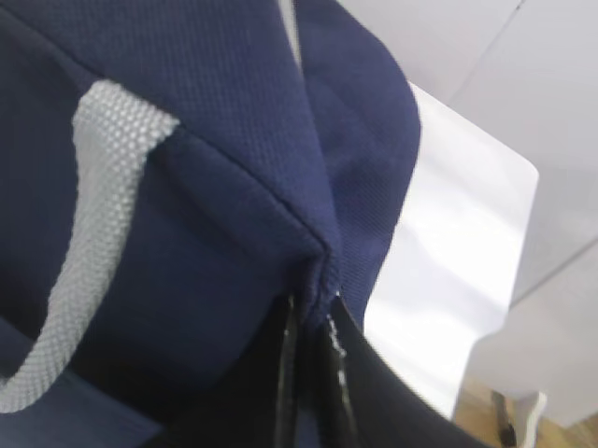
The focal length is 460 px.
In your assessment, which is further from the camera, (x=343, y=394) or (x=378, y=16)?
(x=378, y=16)

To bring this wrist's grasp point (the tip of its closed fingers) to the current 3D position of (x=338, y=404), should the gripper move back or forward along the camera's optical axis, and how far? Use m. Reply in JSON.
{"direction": "back", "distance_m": 0.048}

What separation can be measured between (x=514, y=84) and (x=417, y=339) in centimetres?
70.0

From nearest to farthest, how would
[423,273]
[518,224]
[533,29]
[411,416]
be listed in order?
[411,416], [423,273], [518,224], [533,29]

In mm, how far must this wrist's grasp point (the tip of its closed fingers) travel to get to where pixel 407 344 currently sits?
283

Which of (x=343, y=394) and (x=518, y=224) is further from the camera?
(x=518, y=224)

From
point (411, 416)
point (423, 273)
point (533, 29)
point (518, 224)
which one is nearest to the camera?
point (411, 416)

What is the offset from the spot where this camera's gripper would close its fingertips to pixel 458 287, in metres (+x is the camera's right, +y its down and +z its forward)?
(0.153, 0.041, 0.331)

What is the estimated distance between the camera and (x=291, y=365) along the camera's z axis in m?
0.087

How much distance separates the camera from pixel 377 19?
925 mm

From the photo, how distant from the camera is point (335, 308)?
0.108 m

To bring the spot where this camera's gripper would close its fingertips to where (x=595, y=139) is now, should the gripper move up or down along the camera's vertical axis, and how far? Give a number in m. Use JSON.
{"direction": "up", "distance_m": 0.169}

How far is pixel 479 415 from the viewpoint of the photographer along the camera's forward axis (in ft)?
4.426

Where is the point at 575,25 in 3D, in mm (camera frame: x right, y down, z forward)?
(481, -320, 808)

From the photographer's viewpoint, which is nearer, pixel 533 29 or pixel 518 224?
pixel 518 224

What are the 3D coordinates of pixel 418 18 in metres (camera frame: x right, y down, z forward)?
(0.230, -0.370, 0.897)

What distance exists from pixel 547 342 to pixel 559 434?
14.49 inches

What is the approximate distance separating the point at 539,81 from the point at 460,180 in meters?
0.424

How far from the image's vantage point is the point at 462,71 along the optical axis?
0.924 meters

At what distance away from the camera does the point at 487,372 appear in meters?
1.393

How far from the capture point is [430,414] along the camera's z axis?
0.069 meters

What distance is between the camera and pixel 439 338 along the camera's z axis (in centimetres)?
39.6

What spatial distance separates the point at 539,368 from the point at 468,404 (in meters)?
0.226

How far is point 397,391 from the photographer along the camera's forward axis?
76 mm

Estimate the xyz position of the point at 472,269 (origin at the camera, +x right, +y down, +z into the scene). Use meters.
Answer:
(0.180, 0.063, 0.481)

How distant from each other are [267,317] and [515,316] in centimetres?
130.7

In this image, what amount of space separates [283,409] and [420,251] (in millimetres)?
414
